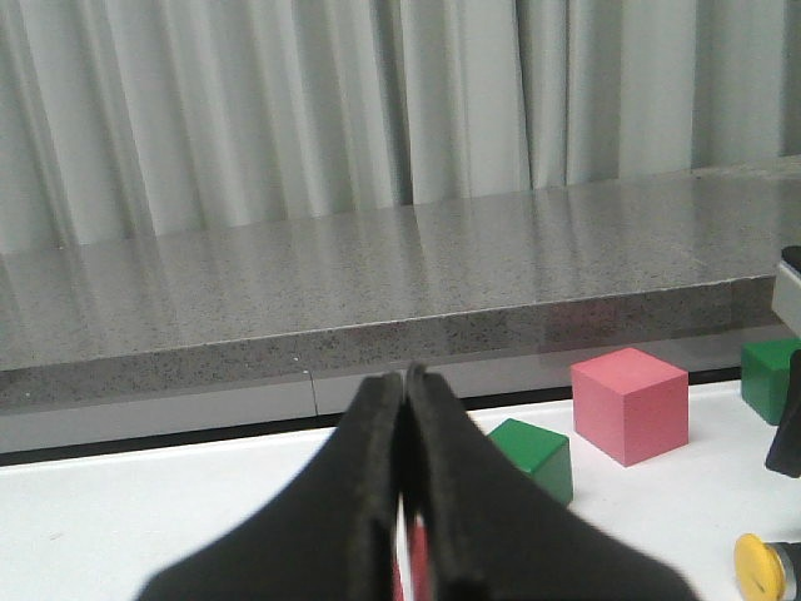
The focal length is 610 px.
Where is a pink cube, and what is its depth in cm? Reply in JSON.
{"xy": [630, 395], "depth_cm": 44.4}
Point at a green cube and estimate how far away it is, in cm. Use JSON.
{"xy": [535, 450], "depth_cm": 40.8}
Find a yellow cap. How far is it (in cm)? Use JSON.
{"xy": [757, 564], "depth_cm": 31.1}
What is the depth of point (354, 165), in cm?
119.6
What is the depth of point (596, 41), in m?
1.109
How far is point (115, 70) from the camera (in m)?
1.117
